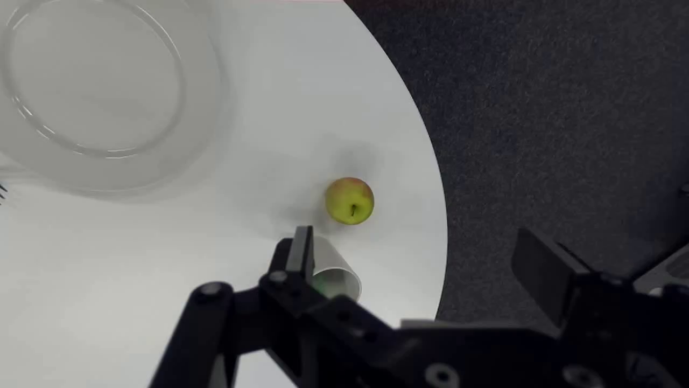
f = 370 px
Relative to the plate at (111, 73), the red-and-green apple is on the right in the image.
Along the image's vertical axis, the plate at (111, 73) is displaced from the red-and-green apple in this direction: up.
